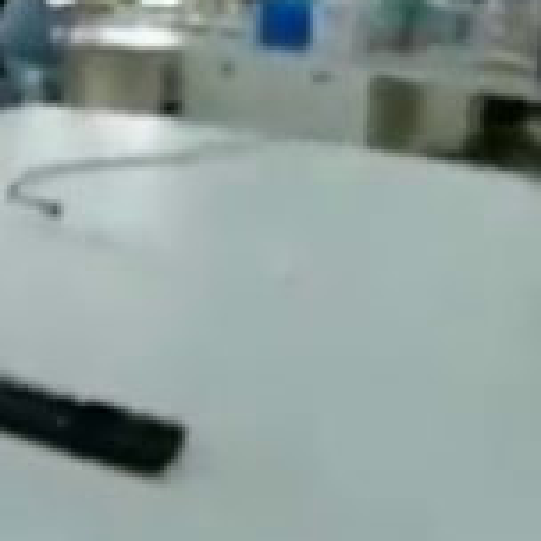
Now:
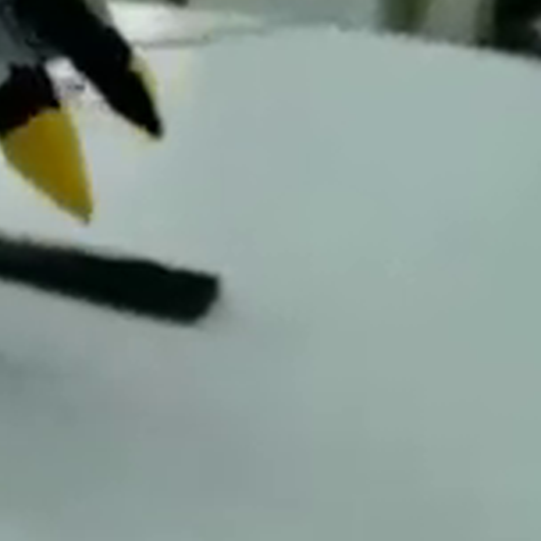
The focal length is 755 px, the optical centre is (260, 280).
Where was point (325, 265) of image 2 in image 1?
[294, 410]
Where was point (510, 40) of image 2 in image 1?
[497, 149]
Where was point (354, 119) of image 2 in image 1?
[334, 246]
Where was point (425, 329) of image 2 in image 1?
[391, 480]
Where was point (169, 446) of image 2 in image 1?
out of view
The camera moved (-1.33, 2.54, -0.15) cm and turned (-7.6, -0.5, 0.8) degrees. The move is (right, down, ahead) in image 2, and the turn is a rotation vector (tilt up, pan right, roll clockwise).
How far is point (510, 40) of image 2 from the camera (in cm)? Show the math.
Match in image 1: (497, 149)
Lens distortion: too large to triangulate
Depth ≈ 394.9 cm
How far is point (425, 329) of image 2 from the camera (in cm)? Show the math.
Match in image 1: (391, 480)
Lens distortion: too large to triangulate
Depth ≈ 37.7 cm
